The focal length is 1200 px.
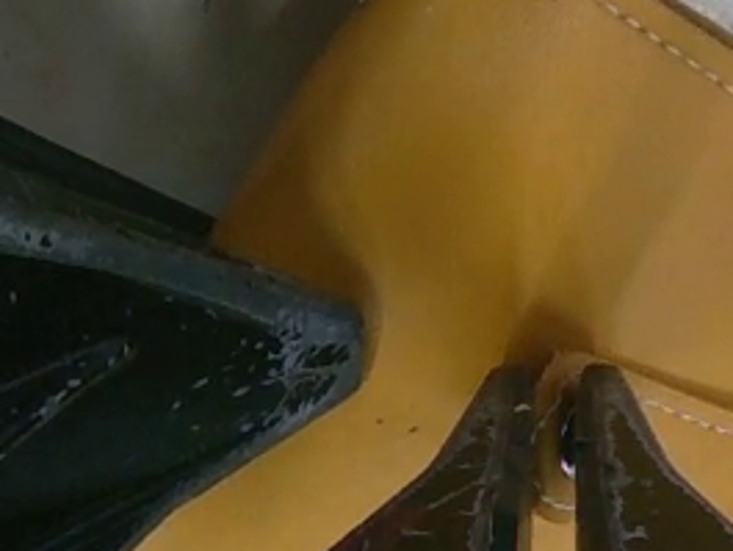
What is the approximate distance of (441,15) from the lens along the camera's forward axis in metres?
0.128

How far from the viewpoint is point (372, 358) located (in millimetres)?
143

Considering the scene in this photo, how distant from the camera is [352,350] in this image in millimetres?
136

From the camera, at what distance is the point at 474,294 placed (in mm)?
142

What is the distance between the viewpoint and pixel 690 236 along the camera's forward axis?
0.462 ft

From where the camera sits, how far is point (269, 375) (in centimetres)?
12.8

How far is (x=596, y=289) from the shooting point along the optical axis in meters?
0.143

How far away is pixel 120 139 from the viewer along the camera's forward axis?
0.149 m

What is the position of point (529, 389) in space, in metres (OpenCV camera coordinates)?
(0.019, 0.013, 0.135)

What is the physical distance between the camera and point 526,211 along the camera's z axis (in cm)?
13.8

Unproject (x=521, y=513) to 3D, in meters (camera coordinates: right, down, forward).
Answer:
(0.013, 0.019, 0.096)

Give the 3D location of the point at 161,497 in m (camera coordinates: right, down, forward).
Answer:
(-0.019, 0.022, 0.125)
